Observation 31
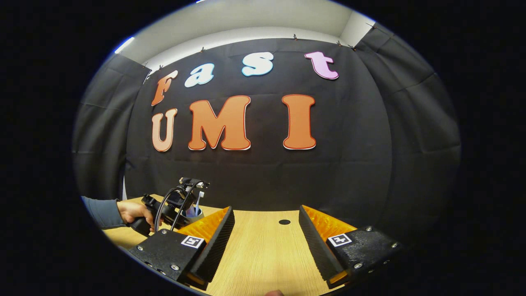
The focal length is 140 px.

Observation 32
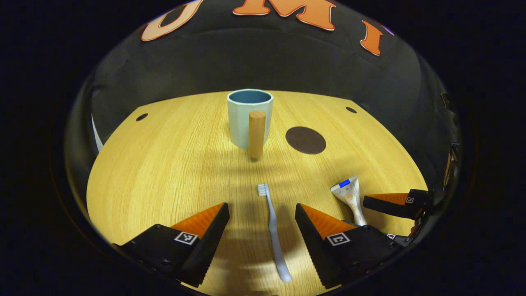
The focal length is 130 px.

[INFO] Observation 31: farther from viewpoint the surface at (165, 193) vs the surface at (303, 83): surface at (165, 193)
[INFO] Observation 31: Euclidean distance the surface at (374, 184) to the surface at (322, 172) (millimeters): 348
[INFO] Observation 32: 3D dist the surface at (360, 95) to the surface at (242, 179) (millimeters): 633
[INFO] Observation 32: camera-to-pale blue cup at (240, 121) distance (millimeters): 184
